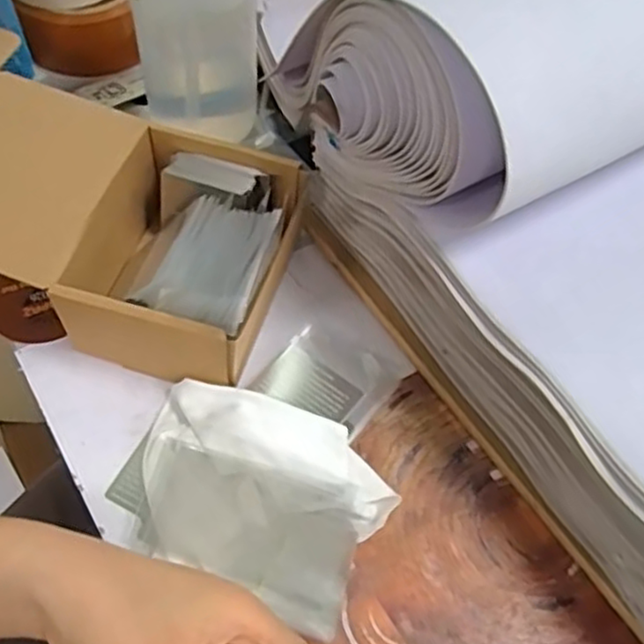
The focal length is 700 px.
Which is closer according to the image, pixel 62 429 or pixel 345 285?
pixel 62 429

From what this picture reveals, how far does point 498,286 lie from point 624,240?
6.1cm

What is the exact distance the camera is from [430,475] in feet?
1.197

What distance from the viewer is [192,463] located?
34.0 cm

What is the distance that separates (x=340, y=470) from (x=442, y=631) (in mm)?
87

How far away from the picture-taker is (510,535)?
351 millimetres

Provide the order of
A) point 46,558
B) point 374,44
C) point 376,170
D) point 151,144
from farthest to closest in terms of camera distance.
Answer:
point 151,144 → point 376,170 → point 374,44 → point 46,558

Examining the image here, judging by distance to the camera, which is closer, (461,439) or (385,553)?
(385,553)

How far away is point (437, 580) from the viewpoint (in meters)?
0.335

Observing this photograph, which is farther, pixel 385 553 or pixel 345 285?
pixel 345 285

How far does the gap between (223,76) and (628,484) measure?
350mm

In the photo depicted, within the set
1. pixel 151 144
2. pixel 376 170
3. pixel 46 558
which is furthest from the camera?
pixel 151 144

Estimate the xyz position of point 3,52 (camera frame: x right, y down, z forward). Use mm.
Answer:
(-192, -162, 417)

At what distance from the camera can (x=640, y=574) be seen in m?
0.306

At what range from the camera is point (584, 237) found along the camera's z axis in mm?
336

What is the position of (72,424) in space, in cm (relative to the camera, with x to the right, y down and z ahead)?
(-13.4, 5.5, 36.1)

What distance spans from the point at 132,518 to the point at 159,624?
94 mm

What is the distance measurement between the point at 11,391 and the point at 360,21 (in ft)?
2.443

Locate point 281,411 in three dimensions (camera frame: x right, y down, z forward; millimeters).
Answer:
(-21, 47, 356)

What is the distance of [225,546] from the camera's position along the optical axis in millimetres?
325

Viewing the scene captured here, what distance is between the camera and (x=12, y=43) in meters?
0.424

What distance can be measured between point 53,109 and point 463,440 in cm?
29.7

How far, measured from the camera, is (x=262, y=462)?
33.6cm
